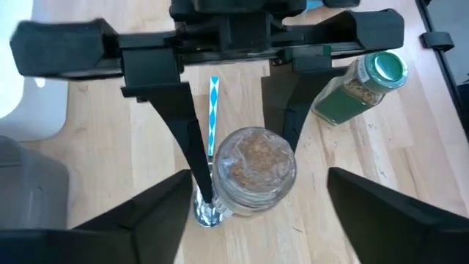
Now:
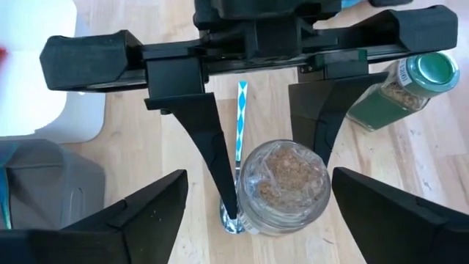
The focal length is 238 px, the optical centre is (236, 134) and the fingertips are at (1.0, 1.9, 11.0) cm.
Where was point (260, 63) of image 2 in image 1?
[233, 55]
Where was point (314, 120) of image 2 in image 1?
[283, 110]
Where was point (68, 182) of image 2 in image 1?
[28, 182]
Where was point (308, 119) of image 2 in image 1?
[278, 109]
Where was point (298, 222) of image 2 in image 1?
[268, 200]
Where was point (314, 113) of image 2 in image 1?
[282, 103]
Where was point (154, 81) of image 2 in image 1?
[131, 70]
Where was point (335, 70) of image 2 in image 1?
[303, 63]
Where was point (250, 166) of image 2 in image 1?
[224, 151]
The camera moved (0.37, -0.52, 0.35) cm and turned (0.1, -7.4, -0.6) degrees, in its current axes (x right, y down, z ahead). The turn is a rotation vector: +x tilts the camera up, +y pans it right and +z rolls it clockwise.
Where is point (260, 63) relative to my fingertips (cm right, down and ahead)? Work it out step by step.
Match in image 1: (233, 55)
Lens distortion: small
Without the rotation = (233, 55) rotated by (-0.1, 7.4, 0.6) degrees = (265, 55)
Parallax in y = 55 - 63 = -8 px, too small to triangulate
Depth by eye ≈ 11.4 cm
Right of the camera = (x - centre x) · depth / focal length = (260 - 236) · 11.4 / 238 = 1.1 cm
Down from the camera = (y - centre y) · depth / focal length = (63 - 134) · 11.4 / 238 = -3.4 cm
Offset = (right, down, depth) - fingertips = (1.1, -3.4, 11.4) - (1.0, 1.9, 11.0) = (0.1, -5.3, 0.4) cm
Would the fingertips close on that exact spot? no
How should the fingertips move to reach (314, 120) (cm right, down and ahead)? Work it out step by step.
Match in image 1: (283, 110)
Lens distortion: small
Without the rotation = (283, 110) rotated by (-0.1, 7.4, 0.6) degrees = (316, 110)
Parallax in y = 110 - 120 = -10 px
Pixels from centre = 110 - 134 = -24 px
Depth = (focal length · move down - pixels from centre · move ahead) / parallax = (238 · (-0.52) - (-24) · 0.35) / (-10) = (-123.76 - (-8.4)) / (-10) = -115.36 / (-10) = 11.5 cm
Right of the camera = (x - centre x) · depth / focal length = (314 - 236) · 11.5 / 238 = 3.8 cm
Down from the camera = (y - centre y) · depth / focal length = (120 - 134) · 11.5 / 238 = -0.7 cm
Offset = (right, down, depth) - fingertips = (3.8, -0.7, 11.5) - (1.0, 1.9, 11.0) = (2.8, -2.6, 0.5) cm
Would the fingertips close on that exact spot? no
